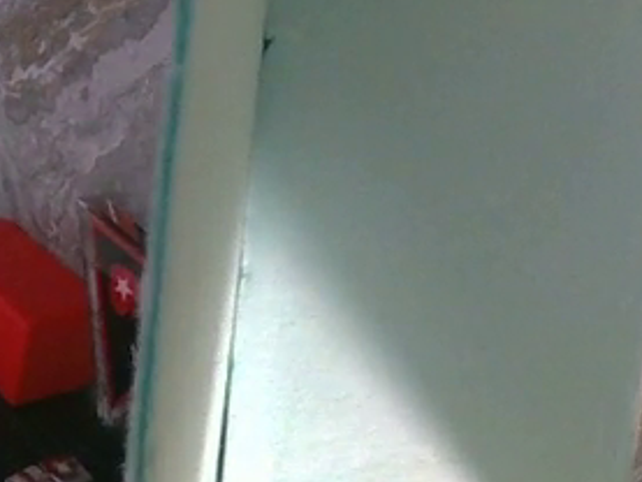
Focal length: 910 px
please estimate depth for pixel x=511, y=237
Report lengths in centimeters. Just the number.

8.0

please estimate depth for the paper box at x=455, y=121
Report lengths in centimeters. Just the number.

7.8

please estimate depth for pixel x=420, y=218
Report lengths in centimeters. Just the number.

7.9

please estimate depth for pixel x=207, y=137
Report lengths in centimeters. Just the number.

7.2

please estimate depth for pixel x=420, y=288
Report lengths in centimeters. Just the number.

8.1

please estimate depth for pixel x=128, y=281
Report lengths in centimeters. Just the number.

26.2

